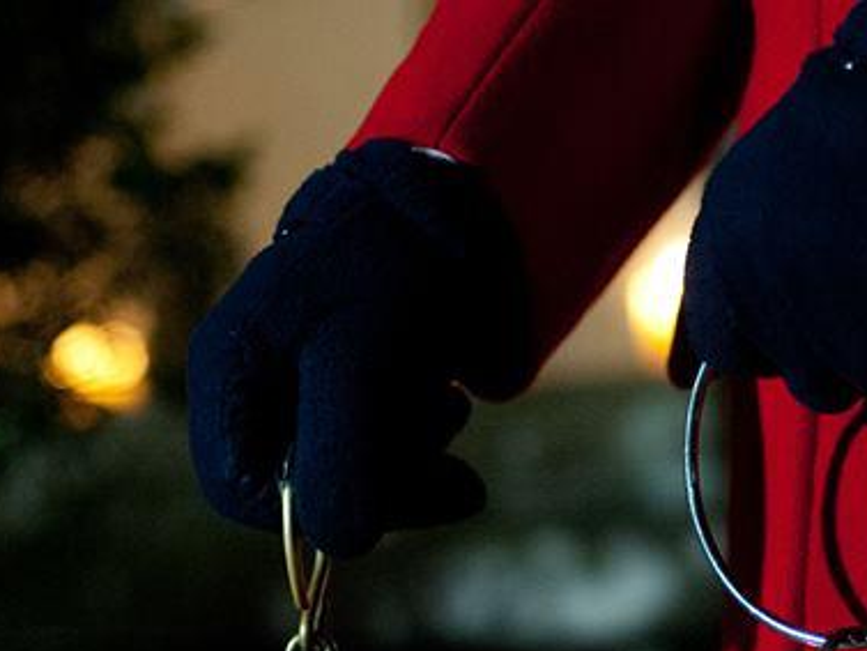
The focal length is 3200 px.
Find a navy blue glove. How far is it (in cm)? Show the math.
Pixel: (362, 348)
Endpoints: (270, 527), (454, 164)
Apparent size = sqrt((454 - 270)^2 + (527 - 164)^2) = 407 px
Actual size: about 12.5 cm
Depth = focal length * actual size / apparent size = 3200 * 12.5 / 407 = 98.3 cm
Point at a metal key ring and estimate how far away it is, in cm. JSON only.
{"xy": [801, 631], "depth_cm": 94.7}
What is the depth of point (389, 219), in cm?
99.4
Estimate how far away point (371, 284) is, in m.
0.969
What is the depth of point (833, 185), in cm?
84.5
